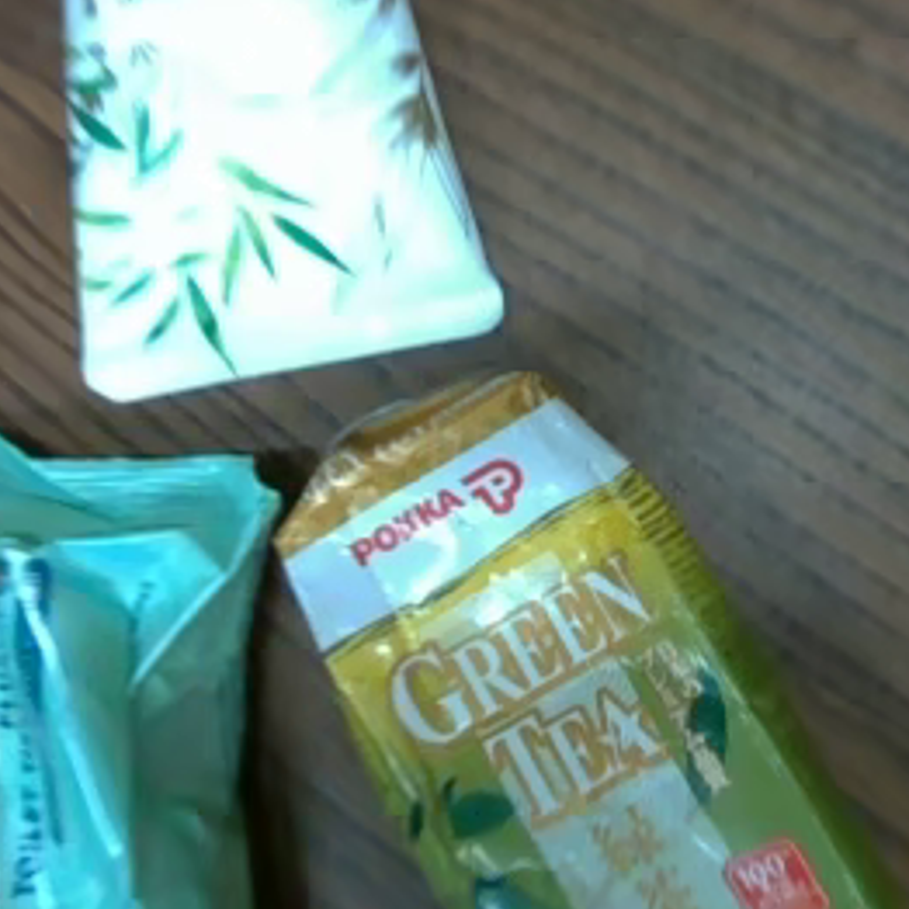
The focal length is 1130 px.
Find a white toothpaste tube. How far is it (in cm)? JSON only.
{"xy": [279, 255], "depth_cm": 19.7}
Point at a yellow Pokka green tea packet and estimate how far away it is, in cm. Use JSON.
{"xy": [657, 879], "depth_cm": 17.5}
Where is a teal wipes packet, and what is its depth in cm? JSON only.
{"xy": [57, 574], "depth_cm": 18.1}
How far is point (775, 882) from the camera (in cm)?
17.3
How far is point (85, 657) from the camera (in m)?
0.181
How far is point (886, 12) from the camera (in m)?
0.211
